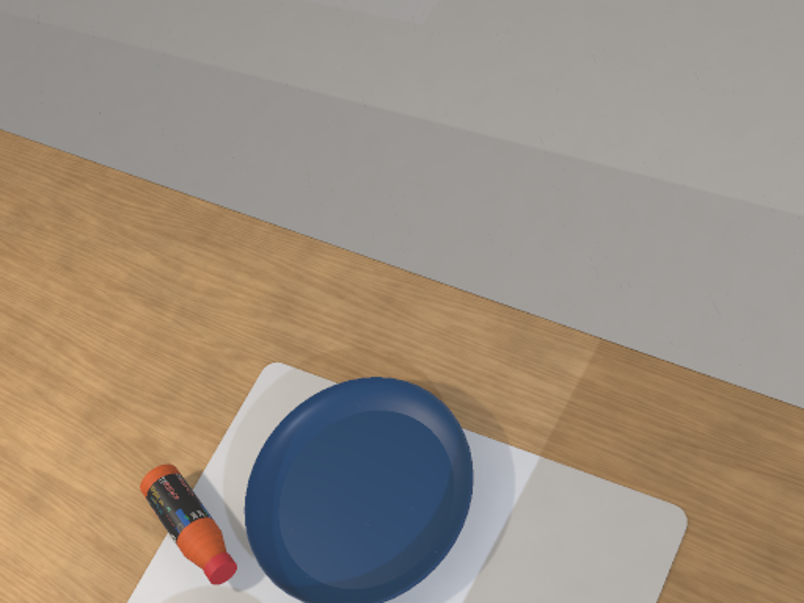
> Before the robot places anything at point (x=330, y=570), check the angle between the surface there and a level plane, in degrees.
Approx. 0°
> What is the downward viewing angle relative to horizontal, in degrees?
Approx. 53°
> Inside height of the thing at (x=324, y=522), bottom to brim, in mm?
Approx. 25 mm
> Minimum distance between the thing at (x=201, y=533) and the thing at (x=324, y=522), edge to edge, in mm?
Approx. 22 mm
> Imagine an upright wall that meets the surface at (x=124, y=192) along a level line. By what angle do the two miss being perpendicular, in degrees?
Approx. 0°
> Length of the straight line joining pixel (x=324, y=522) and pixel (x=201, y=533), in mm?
Approx. 121 mm
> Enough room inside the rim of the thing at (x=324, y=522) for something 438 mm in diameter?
No
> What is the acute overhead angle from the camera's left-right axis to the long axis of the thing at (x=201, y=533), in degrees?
Approx. 52°
